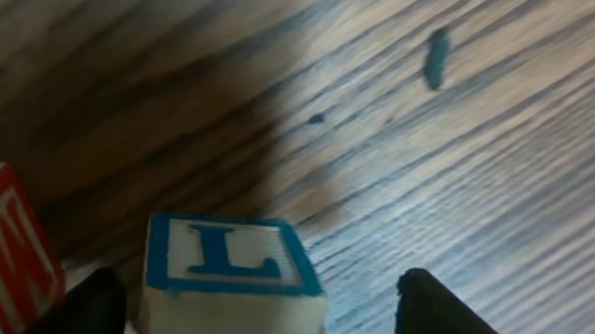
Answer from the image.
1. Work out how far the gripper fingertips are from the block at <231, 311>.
The distance separating the block at <231, 311> from the fingertips is 1.5 cm.
